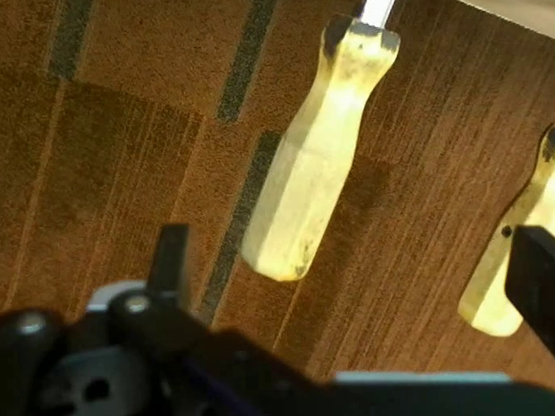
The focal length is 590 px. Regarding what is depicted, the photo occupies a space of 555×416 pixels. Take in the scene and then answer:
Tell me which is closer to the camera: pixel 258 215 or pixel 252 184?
pixel 258 215

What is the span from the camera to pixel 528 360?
1564mm

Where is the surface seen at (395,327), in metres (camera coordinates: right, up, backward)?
(0.262, -0.265, -1.359)

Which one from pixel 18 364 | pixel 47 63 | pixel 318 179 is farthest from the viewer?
pixel 47 63

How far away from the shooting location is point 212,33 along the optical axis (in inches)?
39.10

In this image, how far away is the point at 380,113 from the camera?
1.128 meters

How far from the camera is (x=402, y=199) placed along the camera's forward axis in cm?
122.6

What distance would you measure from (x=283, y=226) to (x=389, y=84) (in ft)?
2.952

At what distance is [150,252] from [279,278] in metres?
0.873

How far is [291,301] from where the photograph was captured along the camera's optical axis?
1.239m

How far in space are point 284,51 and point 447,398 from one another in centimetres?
99.4

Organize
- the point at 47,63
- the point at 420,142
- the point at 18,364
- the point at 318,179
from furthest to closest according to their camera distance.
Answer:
1. the point at 420,142
2. the point at 47,63
3. the point at 318,179
4. the point at 18,364

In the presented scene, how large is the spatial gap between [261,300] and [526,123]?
659mm

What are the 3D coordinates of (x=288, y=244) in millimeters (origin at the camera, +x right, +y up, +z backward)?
(5, -16, -269)

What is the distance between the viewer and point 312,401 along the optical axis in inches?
3.28

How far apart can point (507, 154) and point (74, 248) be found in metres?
0.896

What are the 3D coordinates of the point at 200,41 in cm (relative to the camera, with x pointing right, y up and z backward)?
(-13.1, 28.6, -99.3)

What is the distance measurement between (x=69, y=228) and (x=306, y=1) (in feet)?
1.916

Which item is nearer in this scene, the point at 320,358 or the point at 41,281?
the point at 41,281

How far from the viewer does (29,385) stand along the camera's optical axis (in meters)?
0.091

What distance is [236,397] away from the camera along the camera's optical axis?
0.084m

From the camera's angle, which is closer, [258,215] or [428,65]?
[258,215]

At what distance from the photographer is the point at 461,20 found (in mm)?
1109
